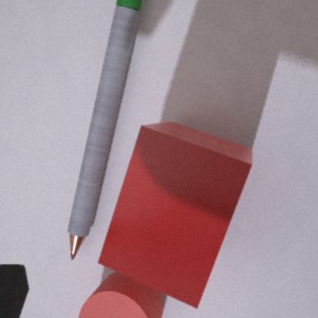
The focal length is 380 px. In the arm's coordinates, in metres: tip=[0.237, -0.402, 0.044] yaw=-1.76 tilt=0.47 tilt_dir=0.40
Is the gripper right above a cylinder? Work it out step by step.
Cylinder: pixel (123, 300)
Going straight down, the gripper lands at: (201, 264)
Gap right in the image ≈ -0.036 m
Gap up in the image ≈ -0.031 m
Image right, in the arm's axes = (cos(yaw), sin(yaw)) = (cos(-1.76), sin(-1.76)) = (-0.188, -0.982)
Image up, in the arm's axes = (-sin(yaw), cos(yaw)) = (0.982, -0.188)
Move = gap right × image right + gap up × image up = -0.036 × (-0.188, -0.982) + (-0.031) × (0.982, -0.188) = (-0.024, 0.041) m
Target = tip + move = (0.237, -0.402) + (-0.024, 0.041) = (0.213, -0.361) m
Length of the move = √((-0.024)² + 0.041²) = 0.048 m
Lined up (within 0.02 m)? 0.048 ≥ 0.02, so no
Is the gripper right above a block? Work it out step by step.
Block: pixel (175, 208)
Going straight down, the gripper lands at: (201, 264)
Gap right in the image ≈ -0.009 m
Gap up in the image ≈ 0.018 m
Image right, in the arm's axes = (cos(yaw), sin(yaw)) = (cos(-1.76), sin(-1.76)) = (-0.188, -0.982)
Image up, in the arm's axes = (-sin(yaw), cos(yaw)) = (0.982, -0.188)
Move = gap right × image right + gap up × image up = -0.009 × (-0.188, -0.982) + 0.018 × (0.982, -0.188) = (0.019, 0.005) m
Target = tip + move = (0.237, -0.402) + (0.019, 0.005) = (0.256, -0.397) m
Length of the move = √(0.019² + 0.005²) = 0.01965 m
Lined up (within 0.02 m)? 0.01965 < 0.02, so yes
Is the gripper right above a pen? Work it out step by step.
Pen: pixel (104, 111)
Going straight down, the gripper lands at: (201, 264)
Gap right in the image ≈ -0.049 m
Gap up in the image ≈ 0.048 m
Image right, in the arm's axes = (cos(yaw), sin(yaw)) = (cos(-1.76), sin(-1.76)) = (-0.188, -0.982)
Image up, in the arm's axes = (-sin(yaw), cos(yaw)) = (0.982, -0.188)
Move = gap right × image right + gap up × image up = -0.049 × (-0.188, -0.982) + 0.048 × (0.982, -0.188) = (0.056, 0.039) m
Target = tip + move = (0.237, -0.402) + (0.056, 0.039) = (0.293, -0.363) m
Length of the move = √(0.056² + 0.039²) = 0.068 m
Lined up (within 0.02 m)? 0.068 ≥ 0.02, so no
